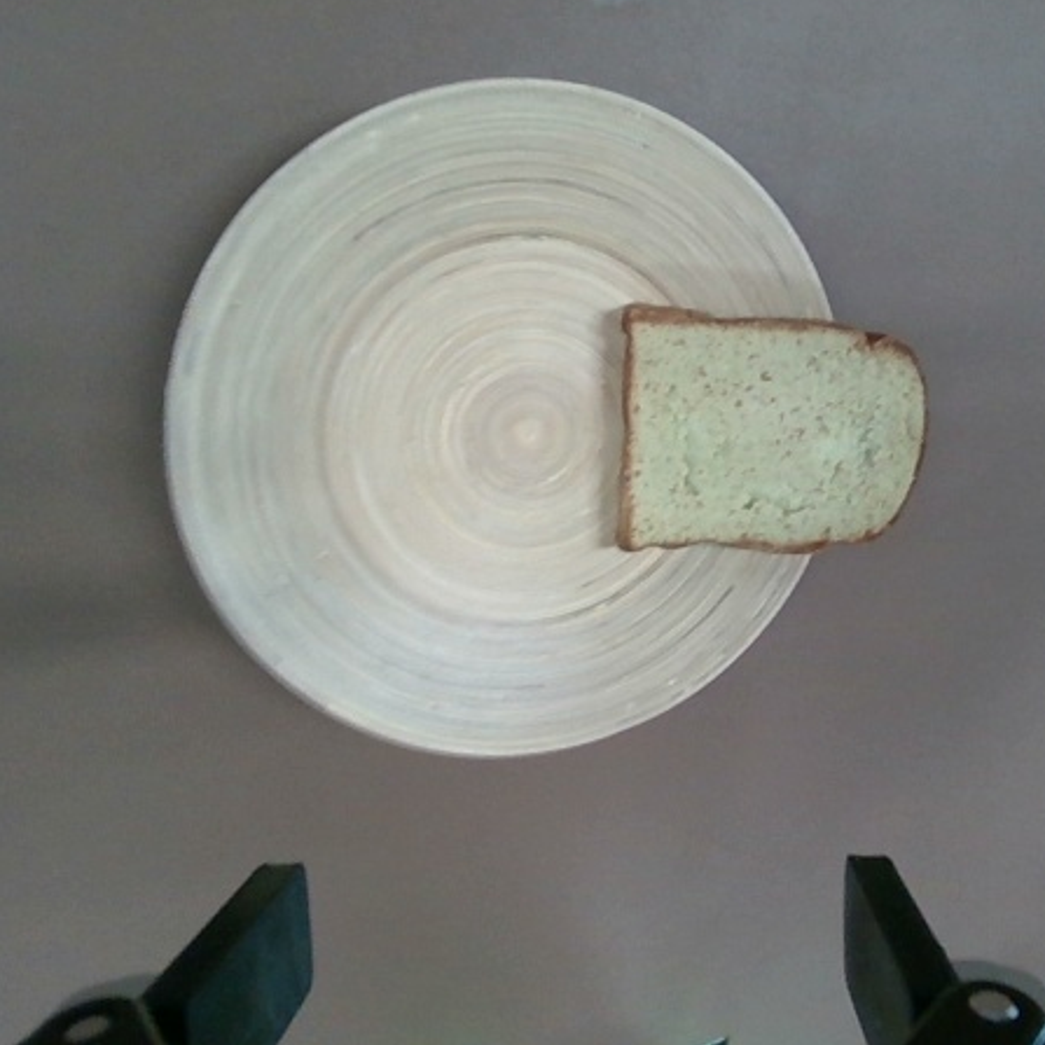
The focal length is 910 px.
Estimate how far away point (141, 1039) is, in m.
0.102
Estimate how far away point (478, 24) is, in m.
0.376
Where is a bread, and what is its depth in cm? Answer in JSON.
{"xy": [774, 431], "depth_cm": 42.4}
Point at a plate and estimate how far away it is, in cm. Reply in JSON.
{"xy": [393, 405], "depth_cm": 40.4}
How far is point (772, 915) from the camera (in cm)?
59.9
